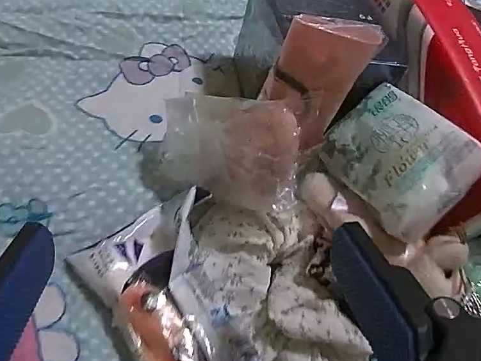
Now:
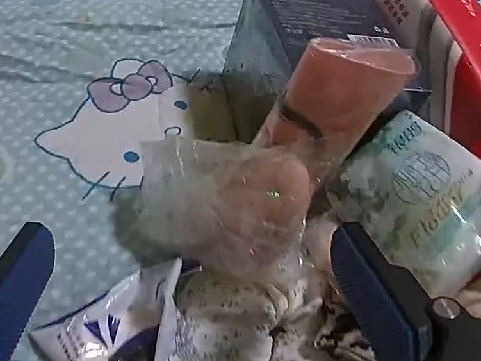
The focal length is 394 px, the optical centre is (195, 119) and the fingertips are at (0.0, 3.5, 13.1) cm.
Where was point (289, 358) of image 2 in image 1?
[285, 286]
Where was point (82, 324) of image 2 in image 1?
[111, 245]
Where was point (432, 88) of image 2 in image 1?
[408, 64]
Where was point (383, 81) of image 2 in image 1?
[356, 49]
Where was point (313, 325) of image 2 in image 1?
[305, 258]
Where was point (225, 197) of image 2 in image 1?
[230, 135]
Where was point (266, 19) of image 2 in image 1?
[267, 8]
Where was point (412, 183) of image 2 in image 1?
[386, 137]
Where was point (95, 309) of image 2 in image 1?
[123, 234]
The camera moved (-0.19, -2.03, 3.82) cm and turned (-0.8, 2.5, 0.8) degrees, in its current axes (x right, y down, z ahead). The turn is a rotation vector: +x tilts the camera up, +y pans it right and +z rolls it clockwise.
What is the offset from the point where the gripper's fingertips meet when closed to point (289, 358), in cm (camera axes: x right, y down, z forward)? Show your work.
Same point in image 1: (285, 286)
Lens distortion: too large to triangulate
Depth by eye ~ 12.9 cm
Right of the camera ~ 3.7 cm
Down from the camera ~ 9.2 cm
Offset = (right, down, depth) - fingertips = (3.7, 9.2, 12.9) - (0.0, 3.5, 13.1) = (3.7, 5.7, -0.2) cm
Between the fingers? no
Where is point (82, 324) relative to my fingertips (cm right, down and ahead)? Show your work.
Same point in image 1: (111, 245)
Lens distortion: too large to triangulate
Depth by eye ~ 12.2 cm
Right of the camera ~ -4.0 cm
Down from the camera ~ 7.2 cm
Offset = (right, down, depth) - fingertips = (-4.0, 7.2, 12.2) - (0.0, 3.5, 13.1) = (-4.0, 3.7, -0.9) cm
Between the fingers? no
